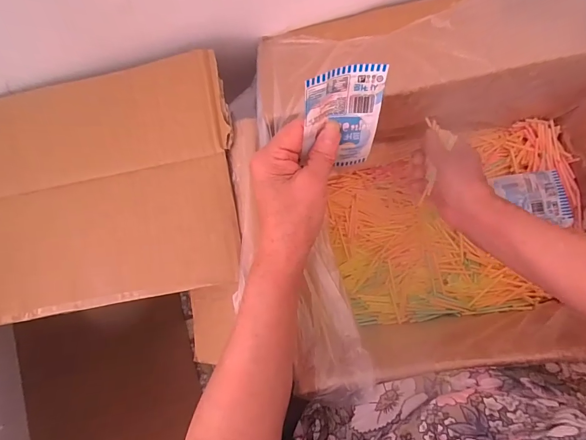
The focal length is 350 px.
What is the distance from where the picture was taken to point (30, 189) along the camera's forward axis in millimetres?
376

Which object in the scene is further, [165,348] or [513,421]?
[165,348]

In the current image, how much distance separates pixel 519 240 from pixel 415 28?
0.751ft

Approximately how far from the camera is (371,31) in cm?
35.4

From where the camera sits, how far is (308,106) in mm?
259

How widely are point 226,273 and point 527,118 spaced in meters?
0.45

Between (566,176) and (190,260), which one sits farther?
(566,176)

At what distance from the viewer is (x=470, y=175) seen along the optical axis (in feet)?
1.17

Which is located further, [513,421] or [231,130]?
[231,130]

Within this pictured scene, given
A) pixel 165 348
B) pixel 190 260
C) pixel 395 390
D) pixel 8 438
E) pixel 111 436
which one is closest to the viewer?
pixel 395 390

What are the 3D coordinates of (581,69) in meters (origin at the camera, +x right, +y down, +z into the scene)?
(0.282, -0.147, 0.321)

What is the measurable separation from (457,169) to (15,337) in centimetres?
52.6

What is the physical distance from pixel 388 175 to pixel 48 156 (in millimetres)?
411

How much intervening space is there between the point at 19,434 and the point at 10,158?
0.30 metres

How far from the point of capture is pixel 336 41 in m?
0.36

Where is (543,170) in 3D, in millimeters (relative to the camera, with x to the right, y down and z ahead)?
(350, -70, 463)

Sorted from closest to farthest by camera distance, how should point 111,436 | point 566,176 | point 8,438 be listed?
point 8,438
point 566,176
point 111,436

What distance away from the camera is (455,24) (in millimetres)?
331

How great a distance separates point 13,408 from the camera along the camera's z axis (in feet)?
1.33

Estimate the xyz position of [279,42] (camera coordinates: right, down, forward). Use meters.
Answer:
(-0.014, -0.190, 0.378)

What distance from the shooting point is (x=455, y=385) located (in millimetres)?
281

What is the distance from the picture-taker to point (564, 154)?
18.01 inches

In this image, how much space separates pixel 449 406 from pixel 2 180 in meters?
0.45
